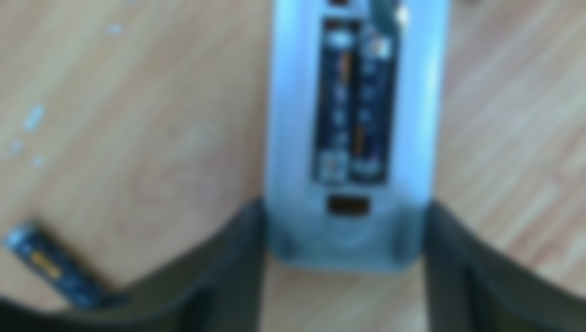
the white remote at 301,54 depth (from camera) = 127 mm
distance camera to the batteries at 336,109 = 128 mm
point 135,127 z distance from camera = 154 mm
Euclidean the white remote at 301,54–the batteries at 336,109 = 18 mm
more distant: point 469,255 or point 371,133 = point 371,133
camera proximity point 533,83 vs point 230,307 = point 230,307
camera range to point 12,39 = 152 mm
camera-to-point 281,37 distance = 128 mm
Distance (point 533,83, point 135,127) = 127 mm
